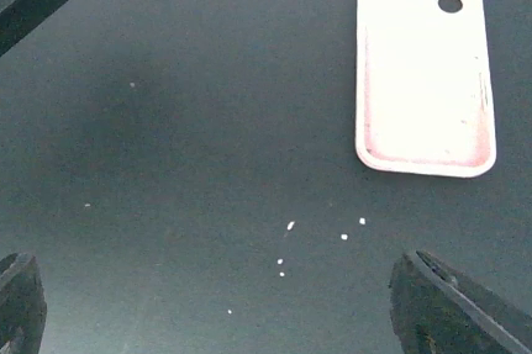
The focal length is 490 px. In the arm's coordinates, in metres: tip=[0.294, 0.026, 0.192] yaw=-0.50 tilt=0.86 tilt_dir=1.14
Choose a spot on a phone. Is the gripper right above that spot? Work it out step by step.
Phone: at (423, 74)
Going straight down, the gripper lands at: (244, 302)
Offset right in the picture ≈ 0.116 m
Offset up in the picture ≈ 0.133 m
Picture right, in the arm's axes = (cos(yaw), sin(yaw)) = (cos(-0.50), sin(-0.50)) = (0.878, -0.479)
Picture up, in the arm's axes = (-sin(yaw), cos(yaw)) = (0.479, 0.878)
Move = offset right * picture right + offset up * picture up = 0.116 * (0.878, -0.479) + 0.133 * (0.479, 0.878) = (0.166, 0.061) m
Target = tip + move = (0.294, 0.026) + (0.166, 0.061) = (0.460, 0.087) m
Distance to move = sqrt(0.166^2 + 0.061^2) = 0.177 m
Lined up (within 0.02 m)? 0.177 >= 0.02, so no
